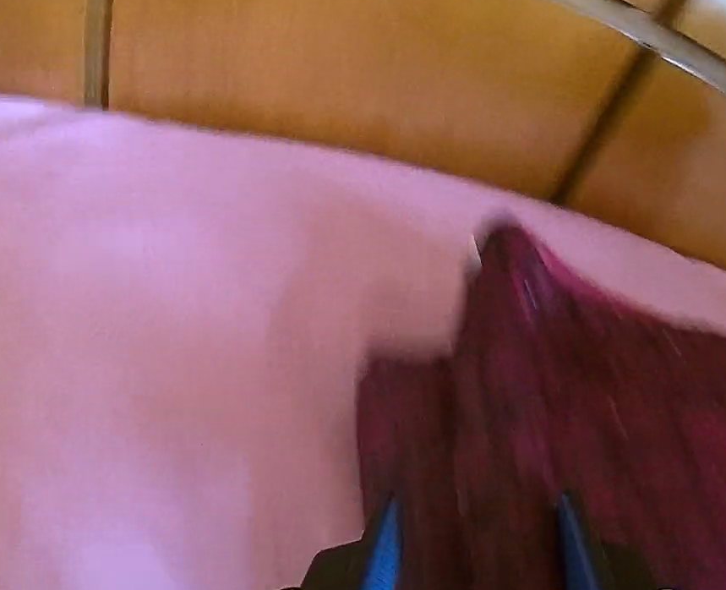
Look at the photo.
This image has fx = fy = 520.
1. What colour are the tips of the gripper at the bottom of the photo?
The gripper's tips are blue.
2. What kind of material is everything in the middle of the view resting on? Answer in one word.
Fabric
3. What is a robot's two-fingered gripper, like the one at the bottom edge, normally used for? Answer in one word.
Grasping
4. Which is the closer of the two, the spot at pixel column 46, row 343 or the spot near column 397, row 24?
the spot at pixel column 46, row 343
